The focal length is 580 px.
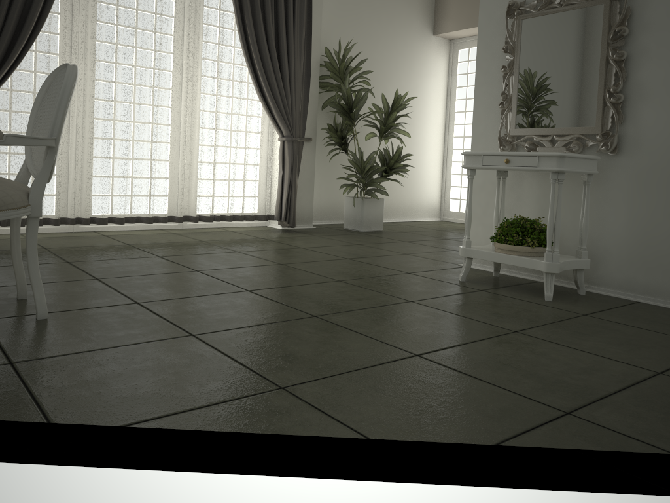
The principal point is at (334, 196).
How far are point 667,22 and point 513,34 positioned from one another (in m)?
0.95

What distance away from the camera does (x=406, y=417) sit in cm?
156

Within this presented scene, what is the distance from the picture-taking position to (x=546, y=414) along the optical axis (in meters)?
1.63

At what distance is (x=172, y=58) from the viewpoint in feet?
16.8

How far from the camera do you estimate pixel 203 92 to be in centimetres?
531

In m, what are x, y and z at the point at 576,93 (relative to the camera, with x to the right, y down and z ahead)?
(1.46, -0.62, 3.49)

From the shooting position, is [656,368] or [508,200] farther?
[508,200]

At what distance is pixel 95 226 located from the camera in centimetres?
513

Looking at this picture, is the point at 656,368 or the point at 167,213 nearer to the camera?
the point at 656,368

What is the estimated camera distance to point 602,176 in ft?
11.2

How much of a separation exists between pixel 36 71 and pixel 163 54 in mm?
1063

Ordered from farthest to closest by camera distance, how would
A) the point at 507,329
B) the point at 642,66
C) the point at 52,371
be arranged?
the point at 642,66
the point at 507,329
the point at 52,371

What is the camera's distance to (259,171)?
5.84 metres

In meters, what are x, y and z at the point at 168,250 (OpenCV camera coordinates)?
(-1.23, 0.39, 4.25)

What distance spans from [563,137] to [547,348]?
1.71 m

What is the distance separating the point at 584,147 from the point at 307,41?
10.7ft

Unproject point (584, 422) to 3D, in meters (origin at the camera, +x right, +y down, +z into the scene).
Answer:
(0.68, 0.62, 1.58)

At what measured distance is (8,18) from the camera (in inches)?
163

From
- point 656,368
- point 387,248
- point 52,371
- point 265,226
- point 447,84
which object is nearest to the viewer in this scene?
point 52,371

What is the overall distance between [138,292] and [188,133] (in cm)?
271

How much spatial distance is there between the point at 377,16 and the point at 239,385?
6112mm

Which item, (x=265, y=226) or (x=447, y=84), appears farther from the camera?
(x=447, y=84)

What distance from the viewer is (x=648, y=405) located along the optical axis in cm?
173
